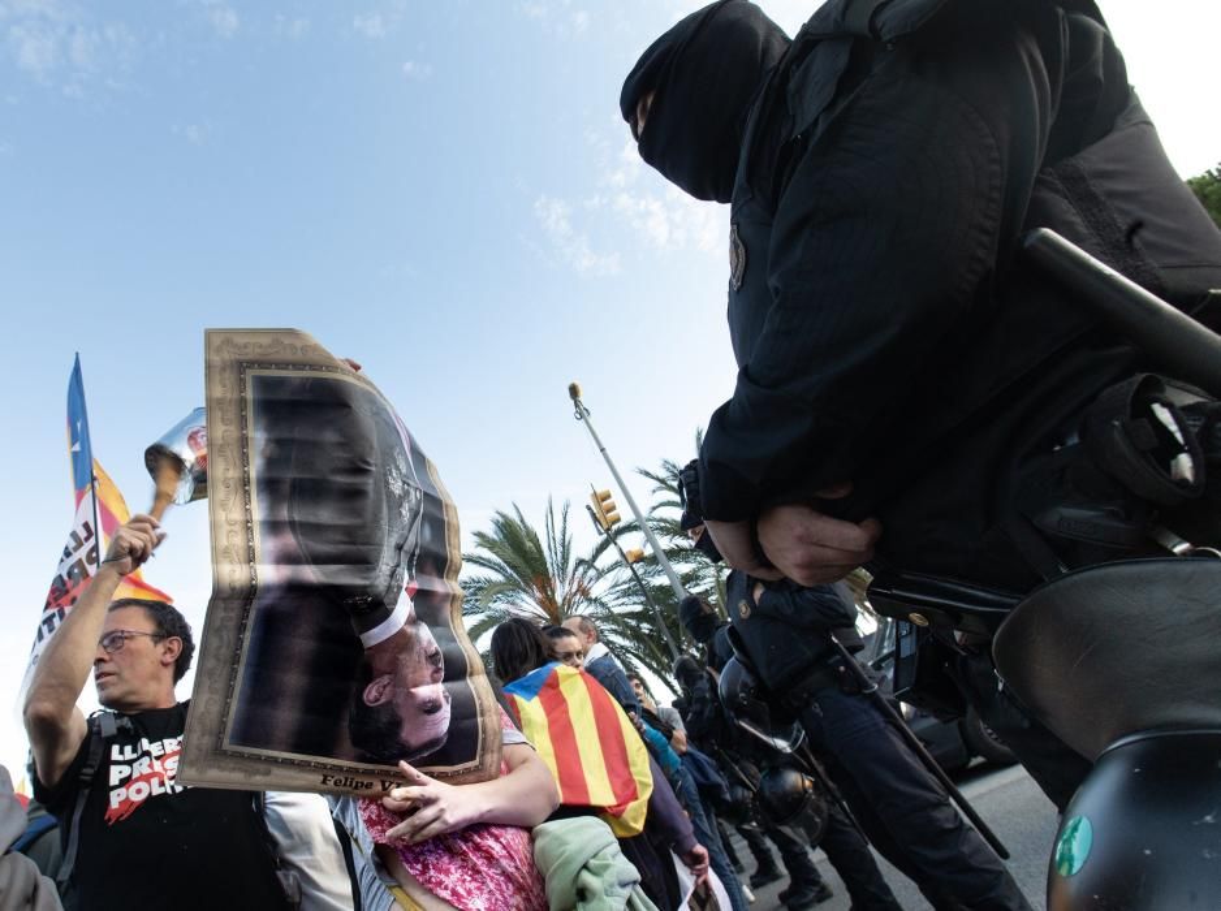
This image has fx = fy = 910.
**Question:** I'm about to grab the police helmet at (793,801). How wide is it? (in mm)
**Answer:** 279mm

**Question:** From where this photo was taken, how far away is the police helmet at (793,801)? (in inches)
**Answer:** 118.3in

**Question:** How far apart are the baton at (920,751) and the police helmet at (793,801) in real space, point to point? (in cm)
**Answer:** 92.3cm

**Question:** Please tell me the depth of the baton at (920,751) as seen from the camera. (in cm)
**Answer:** 219.9cm

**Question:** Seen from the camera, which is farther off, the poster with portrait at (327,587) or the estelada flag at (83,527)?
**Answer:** the estelada flag

